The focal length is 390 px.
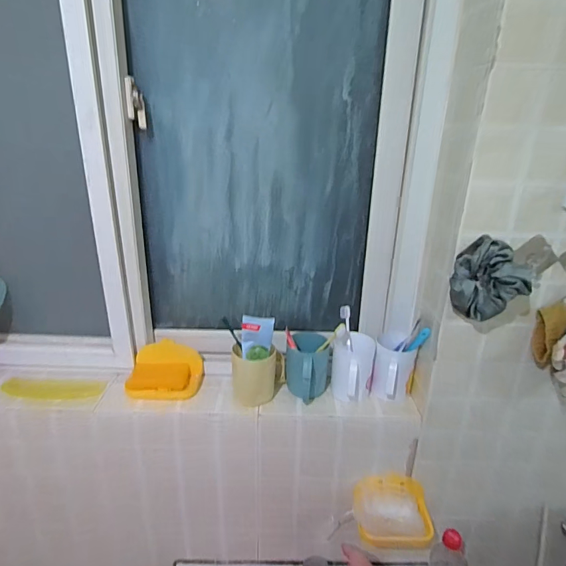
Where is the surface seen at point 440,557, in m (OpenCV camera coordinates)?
(0.301, 0.526, 0.740)

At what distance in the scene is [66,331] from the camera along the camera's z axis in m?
0.86

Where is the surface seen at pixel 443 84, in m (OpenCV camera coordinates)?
(0.252, -0.313, 0.606)

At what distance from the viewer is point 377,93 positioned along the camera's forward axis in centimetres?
67.0

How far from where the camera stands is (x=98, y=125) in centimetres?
62.8

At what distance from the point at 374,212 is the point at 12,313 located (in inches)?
29.43

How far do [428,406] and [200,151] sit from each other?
0.62 metres

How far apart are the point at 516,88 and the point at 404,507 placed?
0.70 meters

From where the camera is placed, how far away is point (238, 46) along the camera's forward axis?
64.7 cm

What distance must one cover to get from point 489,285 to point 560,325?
146 mm

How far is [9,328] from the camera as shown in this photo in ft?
2.56

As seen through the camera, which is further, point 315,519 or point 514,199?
point 315,519

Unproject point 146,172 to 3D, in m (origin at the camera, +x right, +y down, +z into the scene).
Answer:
(-0.256, -0.207, 0.723)

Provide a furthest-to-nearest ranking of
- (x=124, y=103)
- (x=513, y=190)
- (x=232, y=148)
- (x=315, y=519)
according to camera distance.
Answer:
(x=315, y=519), (x=232, y=148), (x=124, y=103), (x=513, y=190)

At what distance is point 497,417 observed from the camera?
69.7cm

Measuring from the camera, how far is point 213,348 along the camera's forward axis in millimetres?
854

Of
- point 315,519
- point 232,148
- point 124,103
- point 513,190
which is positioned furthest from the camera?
point 315,519

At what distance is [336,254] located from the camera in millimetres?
782

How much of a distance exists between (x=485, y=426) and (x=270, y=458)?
1.314 feet

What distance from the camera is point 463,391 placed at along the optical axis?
0.68 m

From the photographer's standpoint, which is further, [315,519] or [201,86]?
[315,519]

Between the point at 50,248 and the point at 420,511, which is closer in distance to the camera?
the point at 420,511

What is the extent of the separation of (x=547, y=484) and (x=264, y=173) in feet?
2.64
